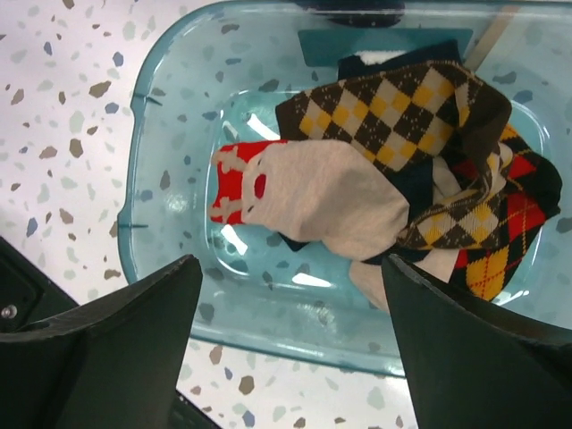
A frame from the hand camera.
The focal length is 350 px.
1. camera to the point at (218, 391) longer than camera to the point at (96, 357)?
yep
2. From the viewpoint of this shot, is the point at (363, 402) under 10 cm away?
nope
3. How much distance separates the camera from the point at (313, 298)? Answer in cm.
32.4
4. please estimate depth for the point at (205, 131)
Answer in cm.
34.4
